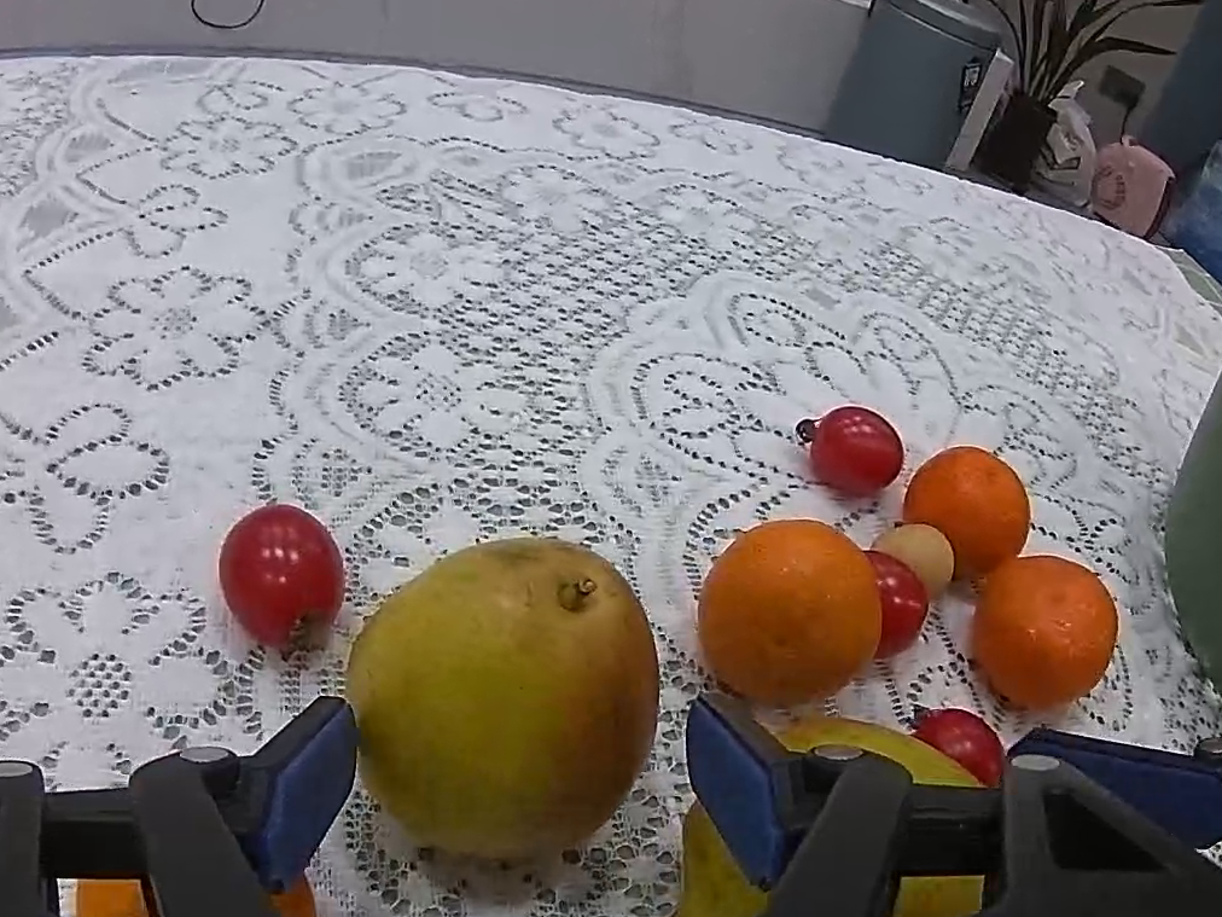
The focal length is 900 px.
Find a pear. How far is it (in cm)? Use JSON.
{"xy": [505, 683], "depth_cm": 15.2}
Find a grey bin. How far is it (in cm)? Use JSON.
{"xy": [908, 88], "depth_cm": 144.2}
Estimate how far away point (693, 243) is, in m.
0.397
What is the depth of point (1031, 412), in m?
0.368
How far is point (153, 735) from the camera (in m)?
0.192
